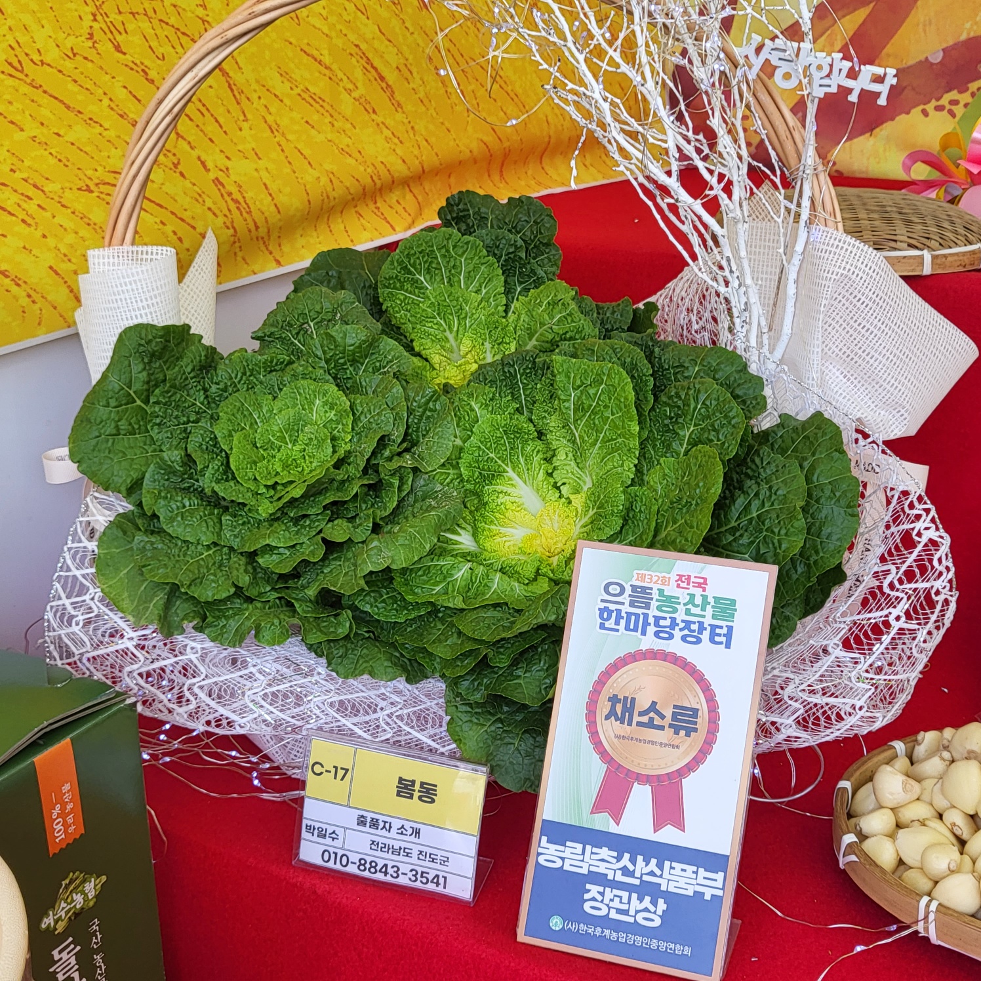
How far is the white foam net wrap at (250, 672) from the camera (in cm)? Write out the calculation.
Edges: (70, 529), (456, 753)
Physical size ≈ 40.9 cm
Size in pixels = √((456 − 70)² + (753 − 529)²) = 446 px
Focal length ≈ 980 px
Distance = focal length × physical size ÷ size in pixels = 980 × 40.9 ÷ 446 = 89.9 cm
